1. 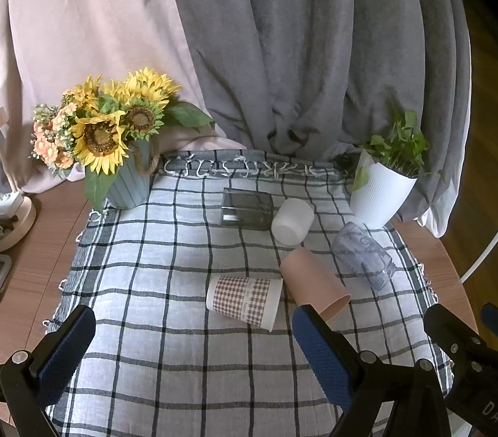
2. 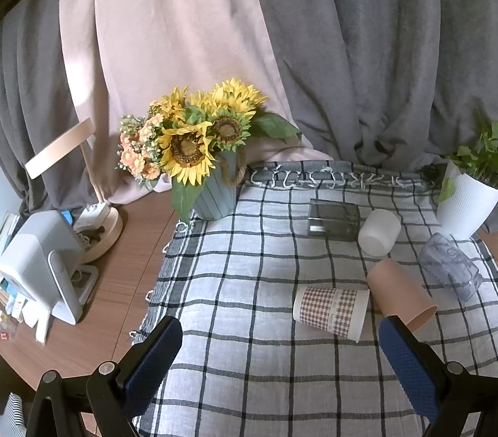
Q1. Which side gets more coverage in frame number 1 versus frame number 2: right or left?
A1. right

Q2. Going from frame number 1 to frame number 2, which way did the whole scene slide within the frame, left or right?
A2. right

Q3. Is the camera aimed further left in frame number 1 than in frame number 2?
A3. no

